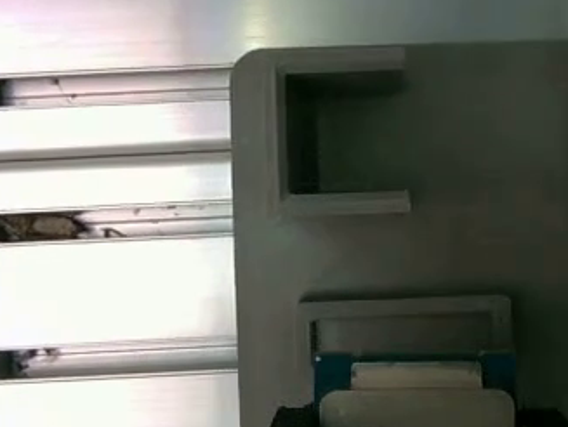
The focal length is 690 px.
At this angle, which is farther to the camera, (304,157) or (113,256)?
(113,256)

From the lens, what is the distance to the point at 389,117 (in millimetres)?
194

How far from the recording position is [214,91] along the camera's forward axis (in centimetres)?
20.6

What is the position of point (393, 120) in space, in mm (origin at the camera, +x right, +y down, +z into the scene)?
(31, -27, 194)

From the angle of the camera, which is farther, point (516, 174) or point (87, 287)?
point (87, 287)

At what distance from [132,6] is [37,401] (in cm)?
11.9

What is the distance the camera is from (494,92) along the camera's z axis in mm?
190

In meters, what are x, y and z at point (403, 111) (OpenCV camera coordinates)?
(0.034, -0.029, 0.193)

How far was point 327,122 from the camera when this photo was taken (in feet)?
0.643

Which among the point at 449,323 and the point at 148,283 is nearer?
the point at 449,323

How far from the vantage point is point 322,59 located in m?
0.159

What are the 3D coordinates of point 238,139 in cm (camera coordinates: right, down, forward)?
(-1.3, -2.1, 19.9)

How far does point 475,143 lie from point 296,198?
0.062m

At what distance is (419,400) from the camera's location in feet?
0.472

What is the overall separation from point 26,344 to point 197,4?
0.111 m

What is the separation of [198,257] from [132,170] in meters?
0.032

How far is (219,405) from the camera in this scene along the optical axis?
0.681 ft

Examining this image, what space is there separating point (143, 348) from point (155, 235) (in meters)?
0.033

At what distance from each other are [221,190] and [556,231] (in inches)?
3.86

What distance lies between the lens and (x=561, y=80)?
0.188 m

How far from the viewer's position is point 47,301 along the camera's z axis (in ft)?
0.698
